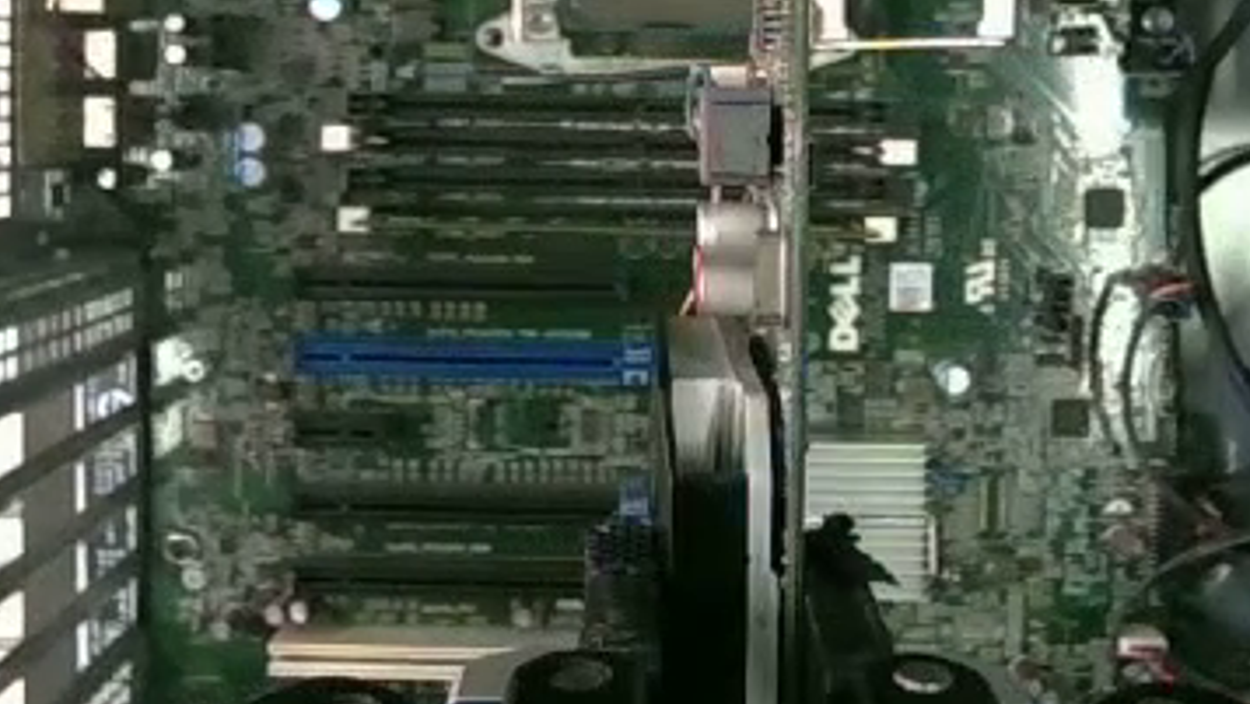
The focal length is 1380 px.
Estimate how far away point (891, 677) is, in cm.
10.8
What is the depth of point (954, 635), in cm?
38.2
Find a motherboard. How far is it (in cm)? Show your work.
Position in the image: (414, 43)
Edge pixels: (73, 170), (1158, 136)
Apparent size = √((1158 - 73)² + (170 - 136)²) = 1086 px
True size ≈ 29.4 cm
Depth = focal length × true size / apparent size = 1380 × 29.4 / 1086 = 37.4 cm
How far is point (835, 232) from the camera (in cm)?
37.3
